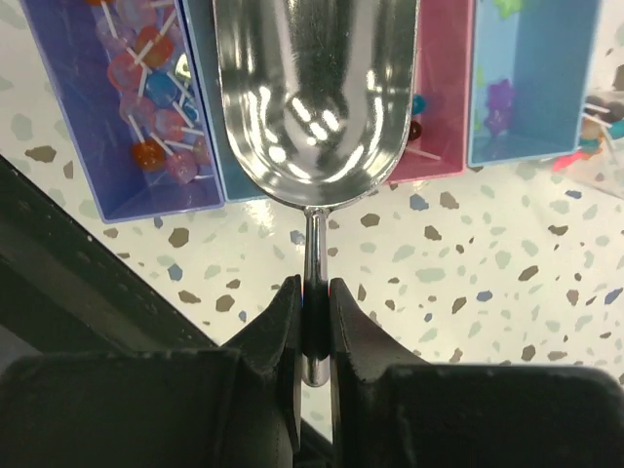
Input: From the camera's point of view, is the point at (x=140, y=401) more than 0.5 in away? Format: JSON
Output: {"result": true}
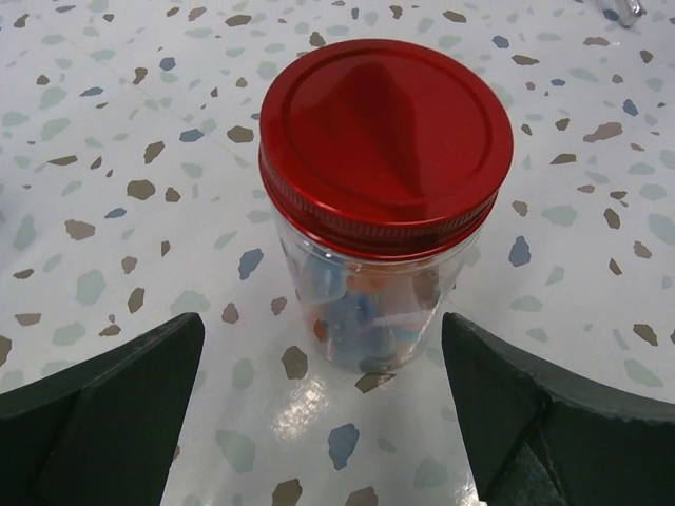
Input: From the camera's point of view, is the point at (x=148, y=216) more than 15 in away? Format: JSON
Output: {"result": false}
